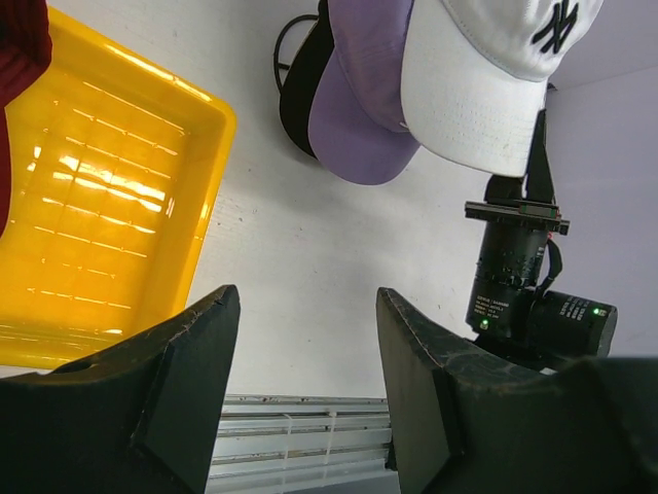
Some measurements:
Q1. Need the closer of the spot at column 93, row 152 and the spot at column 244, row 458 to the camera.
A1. The spot at column 93, row 152

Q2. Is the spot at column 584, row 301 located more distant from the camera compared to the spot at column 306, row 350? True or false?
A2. False

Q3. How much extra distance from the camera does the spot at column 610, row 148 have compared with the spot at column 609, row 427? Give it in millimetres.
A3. Roughly 800 millimeters

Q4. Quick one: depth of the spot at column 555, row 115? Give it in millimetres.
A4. Roughly 936 millimeters

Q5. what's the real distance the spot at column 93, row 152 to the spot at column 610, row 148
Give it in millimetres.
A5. Roughly 946 millimeters

